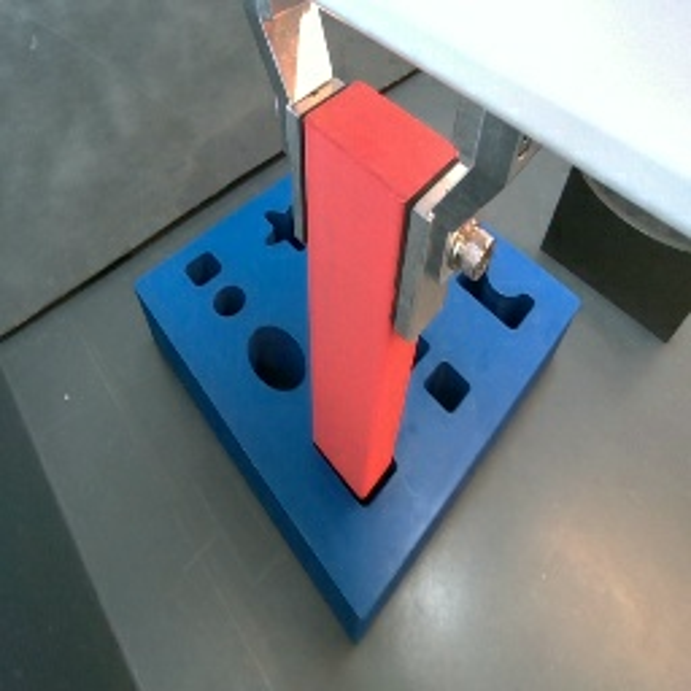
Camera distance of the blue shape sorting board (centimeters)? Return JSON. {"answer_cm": 31.1}
